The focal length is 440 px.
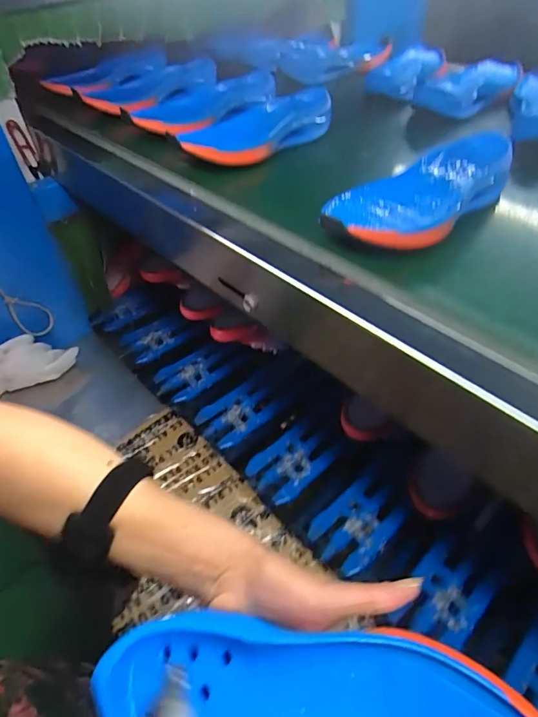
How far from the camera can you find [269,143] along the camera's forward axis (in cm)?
54.6

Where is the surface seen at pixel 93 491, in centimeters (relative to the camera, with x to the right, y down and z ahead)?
(-12.2, 9.2, 30.6)

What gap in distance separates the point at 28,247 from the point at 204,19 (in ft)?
1.89

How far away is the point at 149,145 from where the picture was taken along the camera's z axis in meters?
0.62

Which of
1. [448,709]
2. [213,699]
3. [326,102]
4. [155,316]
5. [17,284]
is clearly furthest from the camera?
[155,316]

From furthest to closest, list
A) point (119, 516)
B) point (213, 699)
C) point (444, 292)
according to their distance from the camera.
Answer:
point (444, 292) > point (119, 516) > point (213, 699)

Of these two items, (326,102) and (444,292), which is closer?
(444,292)

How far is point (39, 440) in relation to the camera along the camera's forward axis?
0.31 meters

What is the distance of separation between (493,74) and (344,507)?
2.288 ft

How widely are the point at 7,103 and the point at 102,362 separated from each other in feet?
1.50

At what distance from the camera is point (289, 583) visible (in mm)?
276

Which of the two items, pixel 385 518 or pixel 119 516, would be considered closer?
pixel 119 516

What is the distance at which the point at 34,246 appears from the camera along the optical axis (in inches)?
30.03

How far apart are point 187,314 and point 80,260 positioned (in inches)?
13.31

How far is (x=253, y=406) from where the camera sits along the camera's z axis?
801 millimetres

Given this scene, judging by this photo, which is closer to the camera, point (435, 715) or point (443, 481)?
point (435, 715)

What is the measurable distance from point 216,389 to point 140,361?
180 mm

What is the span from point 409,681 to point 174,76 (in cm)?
85.6

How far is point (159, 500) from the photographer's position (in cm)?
31.4

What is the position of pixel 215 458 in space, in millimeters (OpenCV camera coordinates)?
(-84, 156, 686)

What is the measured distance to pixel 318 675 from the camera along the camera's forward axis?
0.801ft

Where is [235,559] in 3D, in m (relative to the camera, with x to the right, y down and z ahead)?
(-0.022, 0.136, 0.296)

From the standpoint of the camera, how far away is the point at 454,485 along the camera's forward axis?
61.0cm
